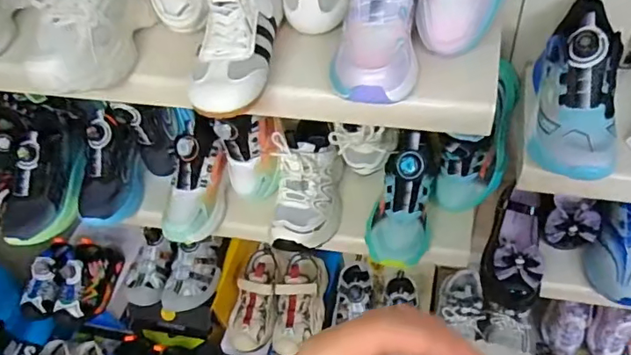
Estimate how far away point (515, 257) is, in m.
0.750
